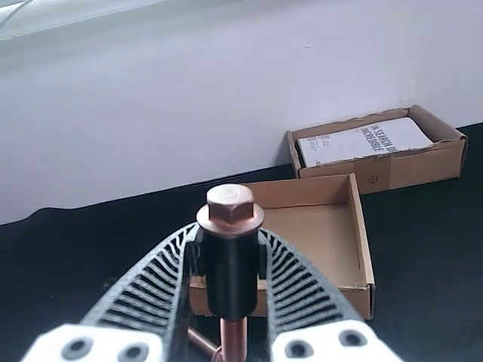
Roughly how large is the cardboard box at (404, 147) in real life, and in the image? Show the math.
Real span ≈ 18.8 cm
Opposite edges: (294, 167), (465, 136)
Span in pixels = sqrt((465 - 294)^2 + (167 - 136)^2) = 174 px
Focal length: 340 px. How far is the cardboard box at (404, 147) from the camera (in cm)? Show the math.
Distance = focal length * real span / span in pixels = 340 * 18.8 / 174 = 36.7 cm
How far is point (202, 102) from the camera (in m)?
0.46
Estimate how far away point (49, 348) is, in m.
0.07
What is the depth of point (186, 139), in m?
0.49
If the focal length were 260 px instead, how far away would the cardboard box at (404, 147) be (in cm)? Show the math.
Distance = focal length * real span / span in pixels = 260 * 18.8 / 174 = 28.1 cm
